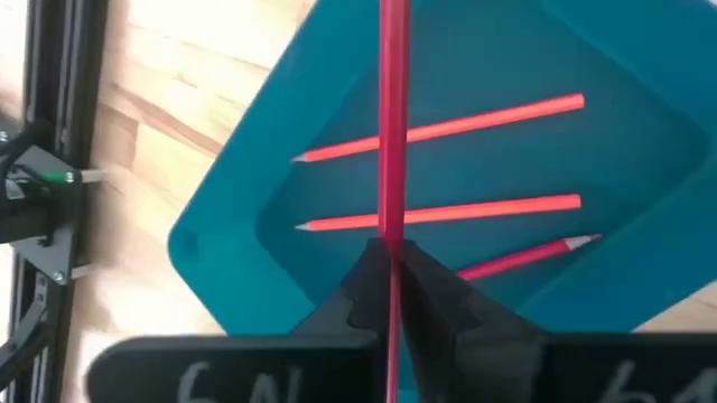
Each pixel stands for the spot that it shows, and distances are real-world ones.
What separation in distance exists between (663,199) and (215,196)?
248mm

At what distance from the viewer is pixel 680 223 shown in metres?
0.169

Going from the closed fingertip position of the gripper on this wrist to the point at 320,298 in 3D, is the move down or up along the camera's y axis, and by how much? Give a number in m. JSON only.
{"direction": "down", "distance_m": 0.054}

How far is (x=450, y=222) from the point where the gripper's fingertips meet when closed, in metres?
0.126

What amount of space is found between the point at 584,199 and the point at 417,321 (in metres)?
0.159

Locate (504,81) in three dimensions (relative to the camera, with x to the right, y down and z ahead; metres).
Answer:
(0.082, -0.067, 0.202)

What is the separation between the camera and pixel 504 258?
214mm

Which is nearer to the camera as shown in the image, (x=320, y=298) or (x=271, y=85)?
(x=271, y=85)

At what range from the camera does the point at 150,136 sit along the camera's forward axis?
32.3cm

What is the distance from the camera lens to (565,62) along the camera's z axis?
0.189 meters

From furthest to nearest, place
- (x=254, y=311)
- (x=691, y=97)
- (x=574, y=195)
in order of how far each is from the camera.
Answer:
(x=254, y=311), (x=574, y=195), (x=691, y=97)

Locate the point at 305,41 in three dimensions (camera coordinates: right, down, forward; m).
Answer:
(-0.027, -0.081, 0.185)

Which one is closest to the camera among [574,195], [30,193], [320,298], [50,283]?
[574,195]

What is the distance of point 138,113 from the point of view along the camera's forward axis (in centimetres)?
32.6

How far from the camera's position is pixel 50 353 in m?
0.409

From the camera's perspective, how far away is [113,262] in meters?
0.370

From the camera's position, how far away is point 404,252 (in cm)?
9.7

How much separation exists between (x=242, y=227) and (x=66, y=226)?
0.679 ft

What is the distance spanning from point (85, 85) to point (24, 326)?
26.4cm

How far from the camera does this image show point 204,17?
11.07 inches

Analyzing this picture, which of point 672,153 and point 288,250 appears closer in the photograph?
point 672,153

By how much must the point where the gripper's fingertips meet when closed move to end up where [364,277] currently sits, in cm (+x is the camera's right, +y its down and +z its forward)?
(-0.9, -0.2, -2.9)

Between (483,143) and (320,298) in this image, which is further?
(320,298)

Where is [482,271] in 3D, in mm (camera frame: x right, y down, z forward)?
(75, 42, 219)

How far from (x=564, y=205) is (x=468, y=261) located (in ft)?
0.204

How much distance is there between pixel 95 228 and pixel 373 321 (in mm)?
414

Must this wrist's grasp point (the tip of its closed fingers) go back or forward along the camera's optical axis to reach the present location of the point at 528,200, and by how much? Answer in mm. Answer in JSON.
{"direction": "forward", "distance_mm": 95}
